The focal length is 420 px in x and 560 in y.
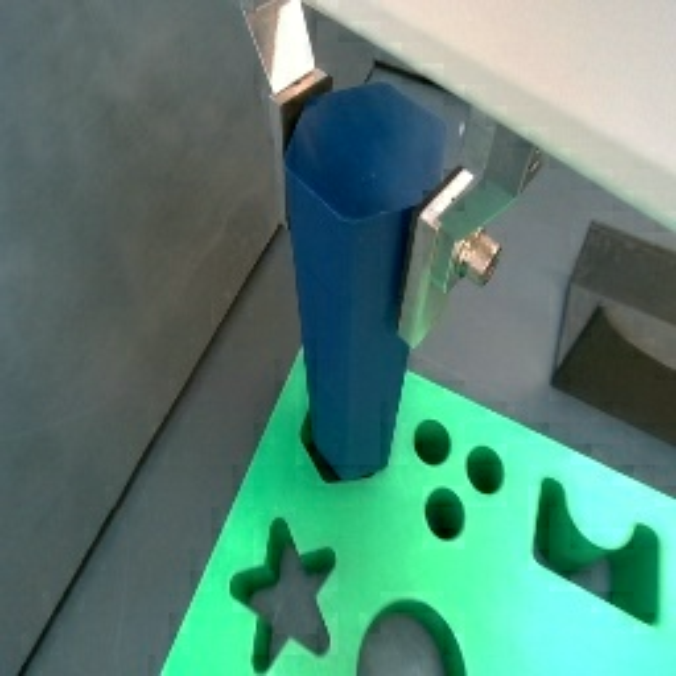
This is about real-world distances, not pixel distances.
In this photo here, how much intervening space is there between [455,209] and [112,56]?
0.270m

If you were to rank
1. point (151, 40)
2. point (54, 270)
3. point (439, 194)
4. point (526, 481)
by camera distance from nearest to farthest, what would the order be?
point (439, 194), point (526, 481), point (54, 270), point (151, 40)

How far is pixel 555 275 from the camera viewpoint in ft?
1.152

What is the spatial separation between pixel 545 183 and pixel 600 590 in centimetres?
27.7

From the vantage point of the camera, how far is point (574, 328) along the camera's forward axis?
1.047 feet

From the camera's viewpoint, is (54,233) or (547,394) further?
(547,394)

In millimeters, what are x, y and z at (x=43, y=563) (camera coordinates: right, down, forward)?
(-172, 100, 246)

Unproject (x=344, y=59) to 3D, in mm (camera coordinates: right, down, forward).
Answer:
(17, -240, 468)

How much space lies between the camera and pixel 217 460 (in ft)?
0.961

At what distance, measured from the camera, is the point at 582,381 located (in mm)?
291

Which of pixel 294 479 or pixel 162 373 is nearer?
pixel 294 479

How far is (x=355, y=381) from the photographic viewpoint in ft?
0.529

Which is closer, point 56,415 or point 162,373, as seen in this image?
point 56,415

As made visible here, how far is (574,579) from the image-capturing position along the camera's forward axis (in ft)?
0.816

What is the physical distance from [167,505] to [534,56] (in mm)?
285

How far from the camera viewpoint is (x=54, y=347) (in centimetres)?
25.0

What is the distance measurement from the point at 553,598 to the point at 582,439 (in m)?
0.117

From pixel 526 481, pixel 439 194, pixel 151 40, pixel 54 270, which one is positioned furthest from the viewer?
pixel 151 40

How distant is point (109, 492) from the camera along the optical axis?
27.4 centimetres

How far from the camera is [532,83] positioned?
0.217 feet

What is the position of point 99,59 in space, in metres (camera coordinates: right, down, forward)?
(-0.151, -0.139, 0.268)

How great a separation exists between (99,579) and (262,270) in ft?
0.691
